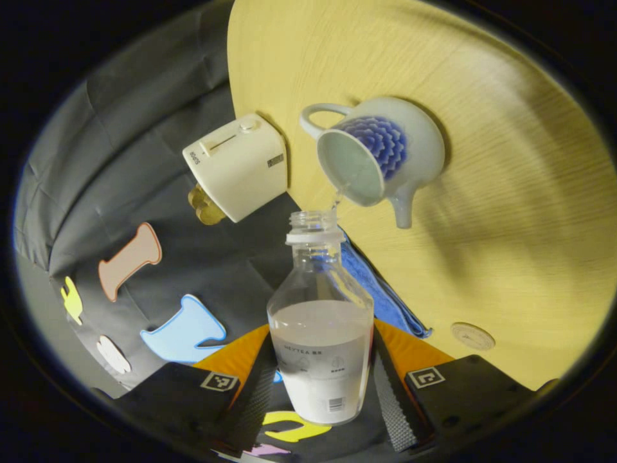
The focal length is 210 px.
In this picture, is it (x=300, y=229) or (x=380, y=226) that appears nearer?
(x=300, y=229)

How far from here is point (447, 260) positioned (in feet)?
0.683

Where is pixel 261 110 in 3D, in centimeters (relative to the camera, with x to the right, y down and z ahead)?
(-8.7, -24.5, 30.2)

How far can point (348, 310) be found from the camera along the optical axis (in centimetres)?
10.0

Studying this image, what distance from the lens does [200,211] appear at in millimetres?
369

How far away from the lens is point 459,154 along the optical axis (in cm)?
11.6

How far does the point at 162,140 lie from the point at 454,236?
2.734 feet

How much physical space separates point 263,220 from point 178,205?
0.274m

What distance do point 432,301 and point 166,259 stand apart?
65.9 centimetres

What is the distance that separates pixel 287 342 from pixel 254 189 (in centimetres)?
33.7

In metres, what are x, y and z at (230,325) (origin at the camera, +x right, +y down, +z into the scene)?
(-0.213, 0.283, 0.471)

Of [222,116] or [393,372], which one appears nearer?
[393,372]

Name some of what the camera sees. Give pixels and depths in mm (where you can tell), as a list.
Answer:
- blue cloth (380, 289)
- round coaster (472, 335): 213 mm
- white toaster (236, 166): 290 mm
- open white teapot (412, 145)
- clear water bottle (321, 334)

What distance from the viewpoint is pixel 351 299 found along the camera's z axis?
0.345 feet

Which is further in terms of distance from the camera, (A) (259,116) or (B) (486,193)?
(A) (259,116)

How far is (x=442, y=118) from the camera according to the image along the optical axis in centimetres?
10.4

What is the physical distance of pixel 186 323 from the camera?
0.451 metres

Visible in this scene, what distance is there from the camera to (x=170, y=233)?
1.651 feet
